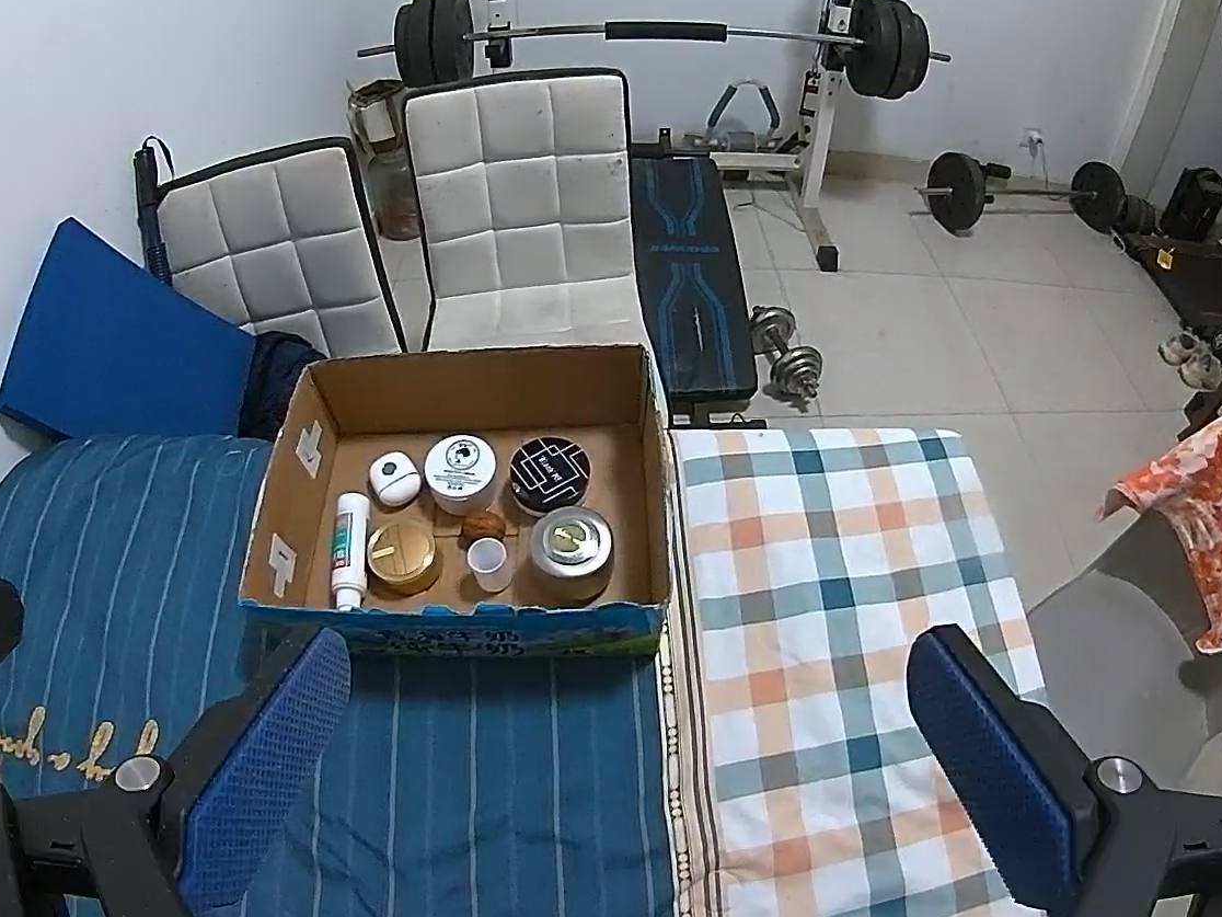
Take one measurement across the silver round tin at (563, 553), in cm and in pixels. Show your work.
Real span ~ 6.6 cm
Endpoints: (530, 553), (611, 553)
Span in pixels = 611 - 530 = 81 px
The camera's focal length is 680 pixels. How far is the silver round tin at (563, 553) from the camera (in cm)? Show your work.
Distance from the camera = focal length * real span / span in pixels = 680 * 6.6 / 81 = 55.4 cm
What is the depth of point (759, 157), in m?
2.170
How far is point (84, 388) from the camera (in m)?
0.706
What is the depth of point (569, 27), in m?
1.673
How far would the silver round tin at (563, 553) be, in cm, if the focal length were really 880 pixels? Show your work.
Distance from the camera = focal length * real span / span in pixels = 880 * 6.6 / 81 = 71.7 cm
